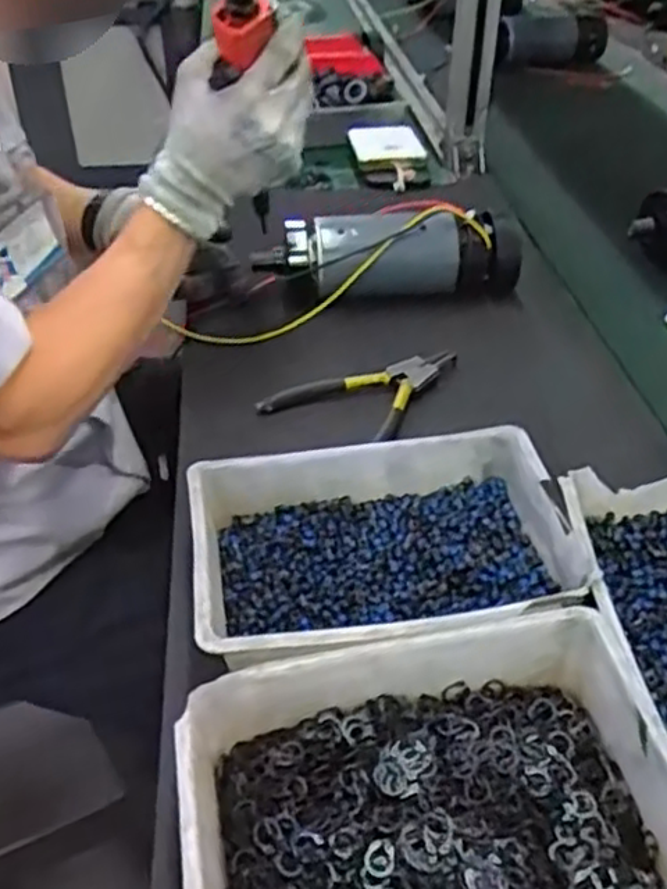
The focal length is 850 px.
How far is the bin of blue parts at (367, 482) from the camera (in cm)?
47.4
